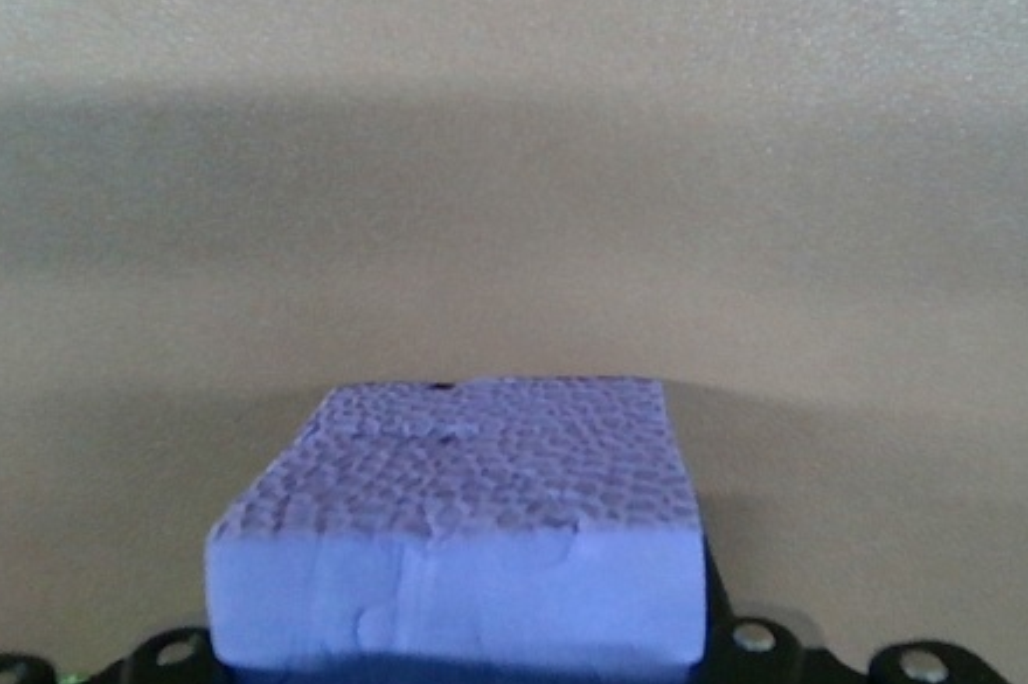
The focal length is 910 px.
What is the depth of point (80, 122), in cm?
15.5
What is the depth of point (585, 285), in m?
0.16
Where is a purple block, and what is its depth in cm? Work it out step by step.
Pixel: (489, 519)
Edge pixels: (218, 525), (699, 525)
Size in the image = 699 - 218 = 481 px
True size ~ 5.5 cm
Distance from the camera = focal length * true size / size in the image = 910 * 5.5 / 481 = 10.4 cm
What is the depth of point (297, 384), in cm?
16.1
